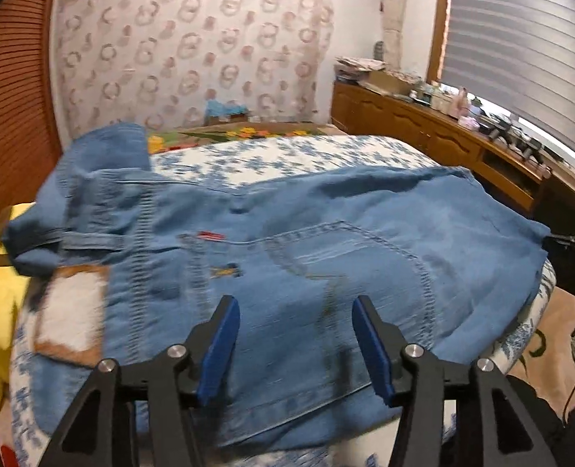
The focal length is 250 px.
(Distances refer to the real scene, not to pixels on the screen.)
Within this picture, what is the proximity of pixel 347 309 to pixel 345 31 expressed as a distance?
98.76 inches

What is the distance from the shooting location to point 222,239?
19.2 cm

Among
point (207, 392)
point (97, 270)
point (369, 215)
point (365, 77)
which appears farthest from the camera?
point (365, 77)

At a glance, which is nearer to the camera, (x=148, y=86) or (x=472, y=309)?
(x=472, y=309)

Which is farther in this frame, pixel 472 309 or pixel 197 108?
pixel 197 108

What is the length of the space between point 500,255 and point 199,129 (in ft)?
4.61

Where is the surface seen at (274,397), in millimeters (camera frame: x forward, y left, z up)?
(111, 7, -85)

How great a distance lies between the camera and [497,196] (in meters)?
1.00

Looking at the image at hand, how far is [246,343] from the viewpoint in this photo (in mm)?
125

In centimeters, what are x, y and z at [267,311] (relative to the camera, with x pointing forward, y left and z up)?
(14.2, 1.2, -4.5)

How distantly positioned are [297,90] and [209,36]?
902 millimetres

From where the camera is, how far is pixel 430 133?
50.90 inches

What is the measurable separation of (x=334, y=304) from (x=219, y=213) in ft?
0.41

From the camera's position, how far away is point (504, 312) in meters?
0.14

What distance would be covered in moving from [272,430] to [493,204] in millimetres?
393

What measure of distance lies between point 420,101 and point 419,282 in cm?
188.9

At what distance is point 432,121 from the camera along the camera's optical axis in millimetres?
1250

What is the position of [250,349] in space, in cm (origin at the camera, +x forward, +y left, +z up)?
(12.3, 2.0, -6.1)

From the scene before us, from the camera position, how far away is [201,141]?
113.3 centimetres

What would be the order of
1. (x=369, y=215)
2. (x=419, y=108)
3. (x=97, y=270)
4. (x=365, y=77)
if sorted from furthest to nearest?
(x=365, y=77) > (x=419, y=108) > (x=369, y=215) > (x=97, y=270)

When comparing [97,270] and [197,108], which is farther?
[197,108]

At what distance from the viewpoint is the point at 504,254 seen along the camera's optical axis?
0.653ft

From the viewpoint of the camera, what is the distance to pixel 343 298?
14.8 centimetres
